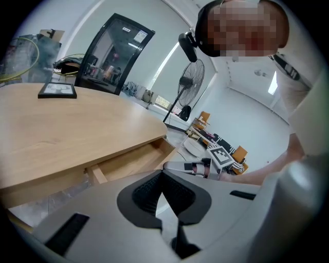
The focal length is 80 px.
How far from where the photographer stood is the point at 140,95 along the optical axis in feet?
4.131

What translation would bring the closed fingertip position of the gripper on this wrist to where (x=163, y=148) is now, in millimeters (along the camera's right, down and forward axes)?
(-5, 37, 300)

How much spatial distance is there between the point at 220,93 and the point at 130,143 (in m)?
3.261

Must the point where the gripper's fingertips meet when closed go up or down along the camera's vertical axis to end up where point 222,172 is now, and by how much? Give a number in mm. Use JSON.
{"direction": "down", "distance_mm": 51}

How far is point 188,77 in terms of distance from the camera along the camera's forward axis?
99.0cm

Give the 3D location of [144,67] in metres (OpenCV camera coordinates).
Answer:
(-0.336, -1.152, 1.164)

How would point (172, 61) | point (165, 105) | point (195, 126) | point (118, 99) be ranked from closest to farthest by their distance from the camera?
1. point (118, 99)
2. point (172, 61)
3. point (165, 105)
4. point (195, 126)

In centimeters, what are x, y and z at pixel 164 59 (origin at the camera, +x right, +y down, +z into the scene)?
(1.9, -140.4, 119.2)

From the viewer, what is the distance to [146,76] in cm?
127.6

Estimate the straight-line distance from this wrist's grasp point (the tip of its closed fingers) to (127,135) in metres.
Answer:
0.153

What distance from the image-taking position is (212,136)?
3.961 ft

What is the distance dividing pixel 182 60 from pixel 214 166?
2.025 metres

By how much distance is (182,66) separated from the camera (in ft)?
4.631

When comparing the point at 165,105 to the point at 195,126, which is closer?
the point at 165,105

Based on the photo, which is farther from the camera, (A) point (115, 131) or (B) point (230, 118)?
(B) point (230, 118)

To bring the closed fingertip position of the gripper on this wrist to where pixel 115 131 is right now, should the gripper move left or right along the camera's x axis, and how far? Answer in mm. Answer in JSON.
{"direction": "left", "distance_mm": 138}

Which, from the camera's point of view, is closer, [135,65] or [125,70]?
[125,70]

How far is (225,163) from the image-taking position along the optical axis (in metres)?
0.156

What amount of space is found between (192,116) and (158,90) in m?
1.313

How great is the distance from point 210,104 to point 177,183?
9.503ft

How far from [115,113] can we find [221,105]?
3.275 meters

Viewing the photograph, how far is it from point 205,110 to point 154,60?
2.084 metres

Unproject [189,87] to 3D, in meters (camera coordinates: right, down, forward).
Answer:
(0.414, -0.688, 1.079)

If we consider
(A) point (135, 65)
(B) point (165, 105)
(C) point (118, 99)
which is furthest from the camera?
(B) point (165, 105)

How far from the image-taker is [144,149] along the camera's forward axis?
346 mm

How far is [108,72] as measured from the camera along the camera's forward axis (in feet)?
1.367

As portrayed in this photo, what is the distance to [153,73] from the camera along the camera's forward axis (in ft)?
4.286
